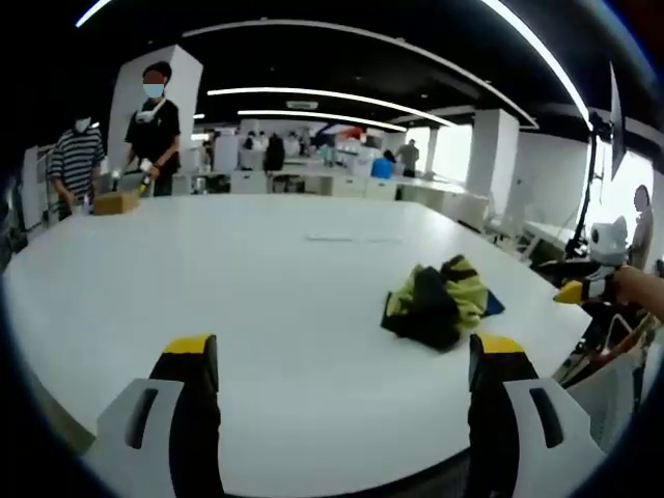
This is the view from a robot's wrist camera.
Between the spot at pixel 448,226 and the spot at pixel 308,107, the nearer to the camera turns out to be the spot at pixel 448,226.
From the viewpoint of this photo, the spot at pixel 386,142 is 5.92 m away.
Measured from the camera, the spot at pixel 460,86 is 2.71 m away.
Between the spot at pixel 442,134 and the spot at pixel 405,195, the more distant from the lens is the spot at pixel 442,134.
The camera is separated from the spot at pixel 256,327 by 0.30 m.
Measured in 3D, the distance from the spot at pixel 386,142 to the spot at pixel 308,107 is 2.48 m.
